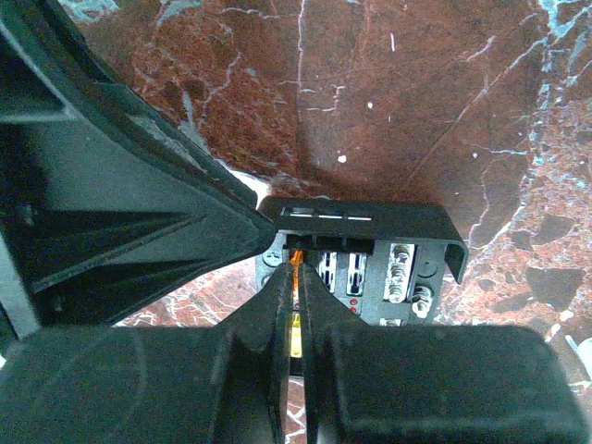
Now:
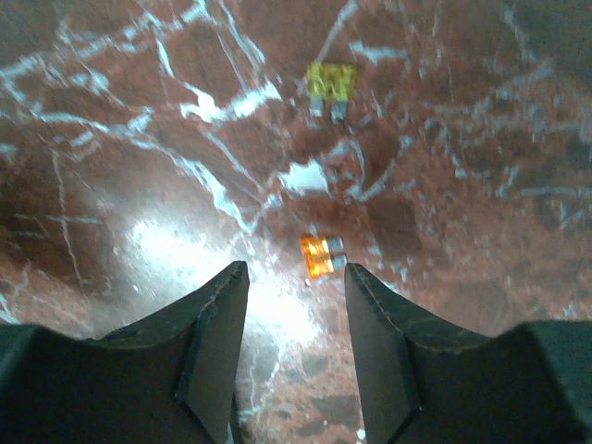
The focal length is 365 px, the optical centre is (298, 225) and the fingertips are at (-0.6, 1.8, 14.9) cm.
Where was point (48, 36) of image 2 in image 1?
out of view
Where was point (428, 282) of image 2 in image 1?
out of view
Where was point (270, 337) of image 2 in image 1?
[515, 188]
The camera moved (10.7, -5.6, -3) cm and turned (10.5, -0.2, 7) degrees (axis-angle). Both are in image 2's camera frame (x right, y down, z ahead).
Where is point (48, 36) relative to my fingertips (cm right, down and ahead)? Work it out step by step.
In image 1: out of view, so can't triangulate
Depth by eye ≈ 14.7 cm
Right of the camera ≈ -10.2 cm
Down from the camera ≈ -7.7 cm
Offset = (right, down, depth) - fingertips = (-10.2, -7.7, 14.7) - (-0.6, 1.8, 14.9) = (-9.6, -9.5, -0.2) cm
Would the fingertips close on that exact spot? no
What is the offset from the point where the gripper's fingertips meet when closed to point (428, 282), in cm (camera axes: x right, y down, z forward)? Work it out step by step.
In image 1: out of view, so can't triangulate
Depth by eye ≈ 16.9 cm
Right of the camera = (x - centre x) * depth / focal length = (428 - 298) * 16.9 / 365 = 6.0 cm
Down from the camera = (y - centre y) * depth / focal length = (282 - 225) * 16.9 / 365 = 2.6 cm
Offset = (right, down, depth) - fingertips = (6.0, 2.6, 16.9) - (-0.6, 1.8, 14.9) = (6.6, 0.8, 2.0) cm
Would the fingertips close on that exact spot? no
